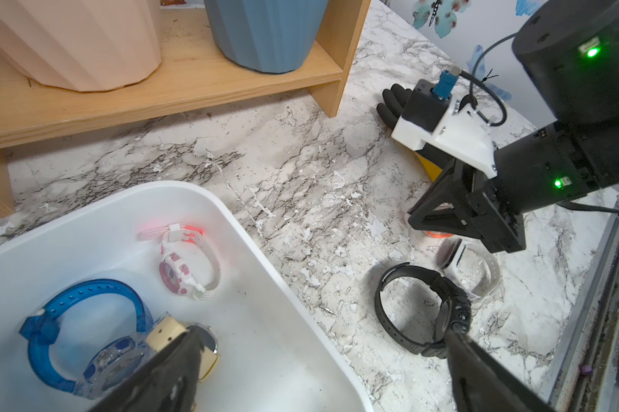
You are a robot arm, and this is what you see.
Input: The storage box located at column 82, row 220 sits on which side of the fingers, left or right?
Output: left
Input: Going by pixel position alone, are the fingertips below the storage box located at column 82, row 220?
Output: yes
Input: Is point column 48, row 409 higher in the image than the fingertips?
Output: no
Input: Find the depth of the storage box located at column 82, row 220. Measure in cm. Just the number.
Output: 17.5
